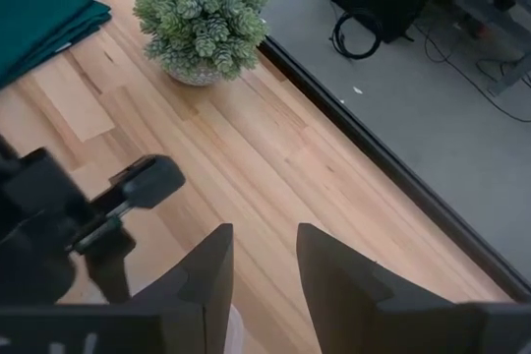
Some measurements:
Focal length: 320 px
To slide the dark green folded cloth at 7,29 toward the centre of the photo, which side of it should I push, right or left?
Left
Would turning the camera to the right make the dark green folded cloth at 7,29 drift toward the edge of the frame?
Yes
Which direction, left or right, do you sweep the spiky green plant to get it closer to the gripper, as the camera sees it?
Right
